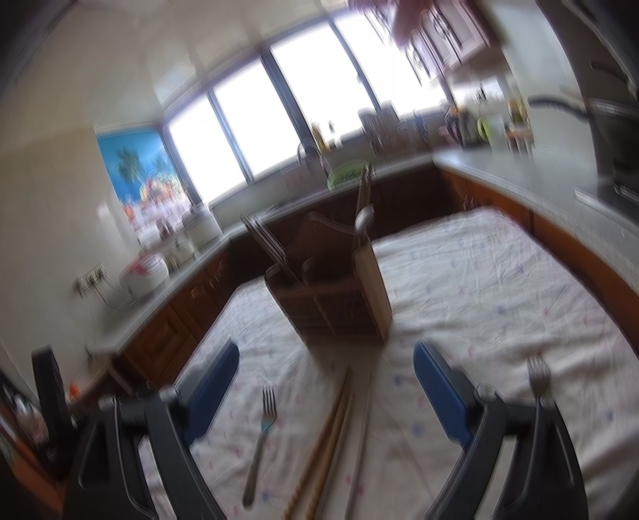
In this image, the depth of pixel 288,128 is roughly 1.90 meters.
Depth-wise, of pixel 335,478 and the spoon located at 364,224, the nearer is pixel 335,478.
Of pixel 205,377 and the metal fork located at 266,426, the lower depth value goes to pixel 205,377.
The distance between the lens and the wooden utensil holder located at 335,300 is 0.32 meters.
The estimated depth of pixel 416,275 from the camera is 0.44 meters.
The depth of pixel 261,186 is 2.01 meters.
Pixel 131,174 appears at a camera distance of 1.53 meters.
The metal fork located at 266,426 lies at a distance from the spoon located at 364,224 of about 0.29 meters.
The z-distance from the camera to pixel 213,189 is 2.28 meters.
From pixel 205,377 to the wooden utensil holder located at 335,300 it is 0.25 meters.
